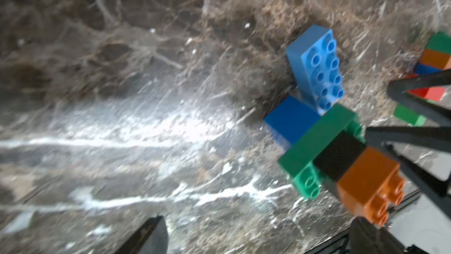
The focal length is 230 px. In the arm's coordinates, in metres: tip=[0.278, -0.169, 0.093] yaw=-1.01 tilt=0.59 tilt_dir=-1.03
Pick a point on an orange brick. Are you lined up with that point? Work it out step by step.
Orange brick: at (372, 183)
Where the gripper would land: (188, 129)
Offset right in the image ~ 0.072 m
Offset up in the image ~ -0.009 m
Image right, in the arm's axes = (cos(yaw), sin(yaw)) = (cos(-1.01), sin(-1.01)) = (0.532, -0.847)
Image up, in the arm's axes = (-sin(yaw), cos(yaw)) = (0.847, 0.532)
Move = offset right * image right + offset up * image up = 0.072 * (0.532, -0.847) + (-0.009) * (0.847, 0.532) = (0.031, -0.066) m
New position = tip + move = (0.278, -0.169) + (0.031, -0.066) = (0.309, -0.235) m
Length of the move = sqrt(0.031**2 + (-0.066)**2) = 0.073 m
Lined up (within 0.02 m)? 0.073 >= 0.02, so no
